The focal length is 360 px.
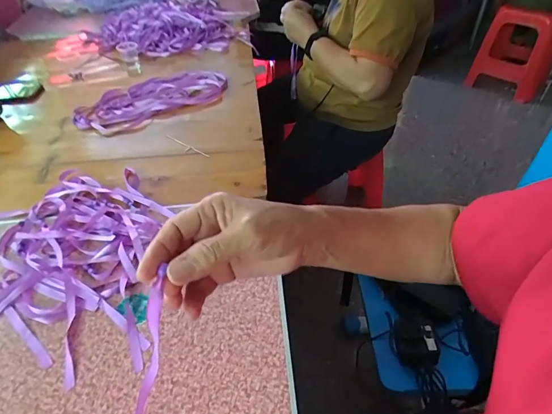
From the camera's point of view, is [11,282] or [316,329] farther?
[316,329]

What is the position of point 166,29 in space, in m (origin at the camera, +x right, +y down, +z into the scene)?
(-0.318, -0.514, 1.050)

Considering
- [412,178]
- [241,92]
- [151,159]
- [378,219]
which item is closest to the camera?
[378,219]

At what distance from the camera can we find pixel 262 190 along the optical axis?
0.59 m

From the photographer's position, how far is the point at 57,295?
45.5cm

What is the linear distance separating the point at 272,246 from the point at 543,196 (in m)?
0.21

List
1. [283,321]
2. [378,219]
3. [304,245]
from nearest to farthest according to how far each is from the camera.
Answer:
1. [304,245]
2. [378,219]
3. [283,321]

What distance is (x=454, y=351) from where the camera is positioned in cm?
70.4

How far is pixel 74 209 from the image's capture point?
55.6 cm

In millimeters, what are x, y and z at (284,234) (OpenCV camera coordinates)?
(7, 21, 281)

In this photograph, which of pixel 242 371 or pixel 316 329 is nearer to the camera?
pixel 242 371

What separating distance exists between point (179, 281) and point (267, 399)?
0.609ft

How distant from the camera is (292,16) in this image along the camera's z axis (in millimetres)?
946

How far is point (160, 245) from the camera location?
260 millimetres

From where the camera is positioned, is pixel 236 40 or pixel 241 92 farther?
pixel 236 40

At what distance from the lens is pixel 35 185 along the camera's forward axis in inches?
24.40

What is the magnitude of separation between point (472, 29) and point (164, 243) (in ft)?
6.77

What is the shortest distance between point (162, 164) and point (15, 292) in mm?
290

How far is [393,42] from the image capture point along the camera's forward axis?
0.73 metres

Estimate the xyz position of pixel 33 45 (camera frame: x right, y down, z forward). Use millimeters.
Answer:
(-794, -528, 1186)

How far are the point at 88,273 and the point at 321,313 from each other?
885 millimetres

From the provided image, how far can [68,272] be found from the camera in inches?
18.46

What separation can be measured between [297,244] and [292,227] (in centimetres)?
1.8
